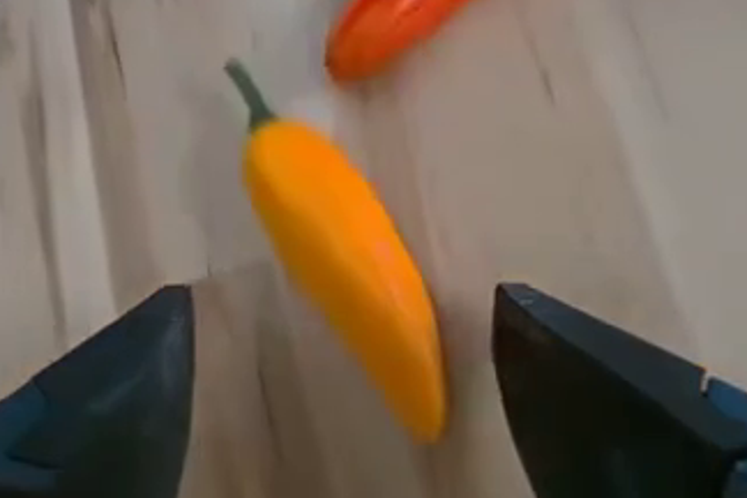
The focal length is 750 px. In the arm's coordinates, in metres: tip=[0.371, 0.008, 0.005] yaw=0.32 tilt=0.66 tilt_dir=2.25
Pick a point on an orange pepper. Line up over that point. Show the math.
Orange pepper: at (342, 261)
Spot straight below the gripper: (360, 317)
Gap right in the image ≈ -0.003 m
Gap up in the image ≈ 0.008 m
Image right, in the arm's axes = (cos(yaw), sin(yaw)) = (cos(0.32), sin(0.32)) = (0.949, 0.315)
Image up, in the arm's axes = (-sin(yaw), cos(yaw)) = (-0.315, 0.949)
Move = gap right · image right + gap up · image up = -0.003 · (0.949, 0.315) + 0.008 · (-0.315, 0.949) = (-0.005, 0.007) m
Goal = tip + move = (0.371, 0.008) + (-0.005, 0.007) = (0.366, 0.015) m
Distance to move = √((-0.005)² + 0.007²) = 0.009 m
Lined up before the move (within 0.02 m)? 0.009 < 0.02, so yes
